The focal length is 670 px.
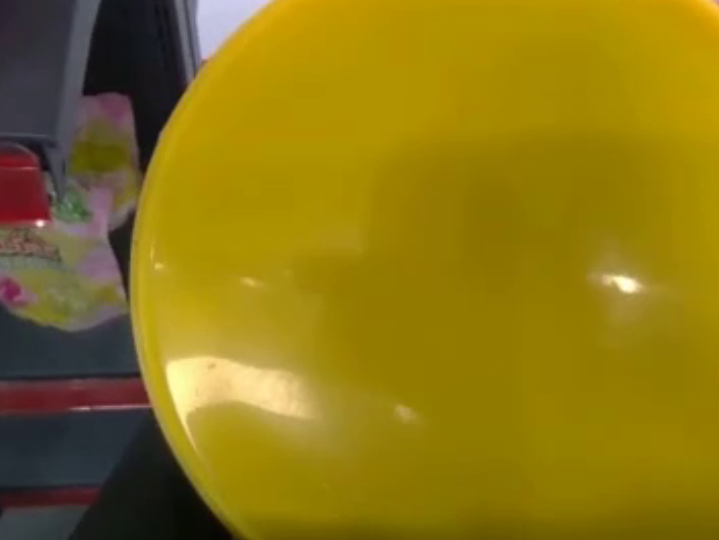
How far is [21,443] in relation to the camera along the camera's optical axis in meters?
1.061

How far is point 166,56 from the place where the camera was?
0.681 meters

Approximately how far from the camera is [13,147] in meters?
0.321

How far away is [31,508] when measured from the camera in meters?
1.109

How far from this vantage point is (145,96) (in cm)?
72.2

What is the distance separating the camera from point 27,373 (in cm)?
69.6

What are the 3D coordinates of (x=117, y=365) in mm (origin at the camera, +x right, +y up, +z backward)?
(-254, -101, -711)

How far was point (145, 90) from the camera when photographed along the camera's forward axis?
715 mm

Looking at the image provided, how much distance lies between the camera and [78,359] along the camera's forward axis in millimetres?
706

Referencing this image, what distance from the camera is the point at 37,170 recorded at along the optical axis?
0.322 meters
